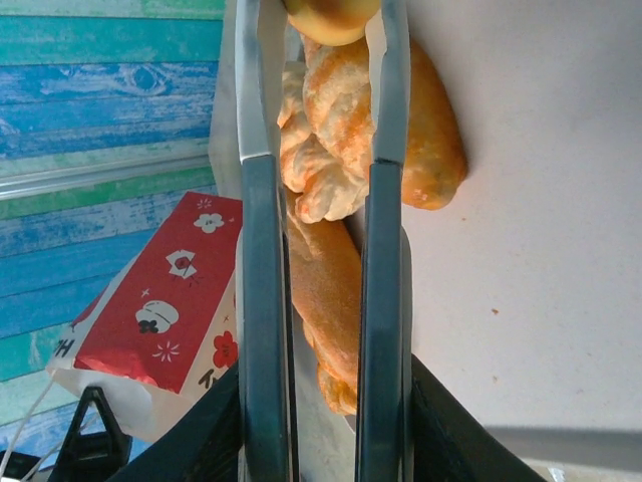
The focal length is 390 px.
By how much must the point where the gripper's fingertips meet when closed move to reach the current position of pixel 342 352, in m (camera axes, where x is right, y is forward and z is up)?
(0.012, 0.150, -0.039)

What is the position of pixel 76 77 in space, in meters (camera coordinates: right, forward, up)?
(-0.367, 0.584, 0.241)

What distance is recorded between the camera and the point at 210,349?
1.237 feet

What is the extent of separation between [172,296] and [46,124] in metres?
0.505

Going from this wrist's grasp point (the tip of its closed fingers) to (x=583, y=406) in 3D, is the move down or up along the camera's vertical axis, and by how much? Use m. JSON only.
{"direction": "down", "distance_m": 0.029}

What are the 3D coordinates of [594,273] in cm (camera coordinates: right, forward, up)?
(9.0, 12.8, -1.2)

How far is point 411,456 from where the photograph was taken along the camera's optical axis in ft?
0.250

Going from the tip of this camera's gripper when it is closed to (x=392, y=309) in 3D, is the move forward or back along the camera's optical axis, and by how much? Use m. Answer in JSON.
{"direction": "back", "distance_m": 0.020}

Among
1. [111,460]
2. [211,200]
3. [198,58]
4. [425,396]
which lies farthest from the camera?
[198,58]

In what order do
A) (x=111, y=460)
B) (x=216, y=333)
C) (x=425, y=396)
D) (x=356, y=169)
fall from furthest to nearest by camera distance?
(x=111, y=460)
(x=216, y=333)
(x=356, y=169)
(x=425, y=396)

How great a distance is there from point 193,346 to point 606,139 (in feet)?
1.152

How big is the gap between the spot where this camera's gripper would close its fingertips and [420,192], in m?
0.096

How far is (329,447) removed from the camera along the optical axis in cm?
50.4

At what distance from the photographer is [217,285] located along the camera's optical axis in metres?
0.420

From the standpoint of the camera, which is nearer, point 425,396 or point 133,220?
point 425,396

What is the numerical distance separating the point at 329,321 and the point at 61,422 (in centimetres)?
82.1

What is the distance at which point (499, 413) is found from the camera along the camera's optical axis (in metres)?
0.187

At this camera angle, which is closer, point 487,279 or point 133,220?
point 487,279

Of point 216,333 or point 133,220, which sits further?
point 133,220

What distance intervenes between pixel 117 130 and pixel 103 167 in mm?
160

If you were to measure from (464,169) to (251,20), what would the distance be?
0.112m

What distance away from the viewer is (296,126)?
0.792 ft

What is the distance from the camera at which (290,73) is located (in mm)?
252

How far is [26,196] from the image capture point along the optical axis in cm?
83.8

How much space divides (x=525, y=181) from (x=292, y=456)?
0.124 meters

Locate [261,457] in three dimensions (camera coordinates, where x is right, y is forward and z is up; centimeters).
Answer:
(-1.1, 7.0, -3.9)

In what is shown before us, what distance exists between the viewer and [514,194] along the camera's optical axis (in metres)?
0.151
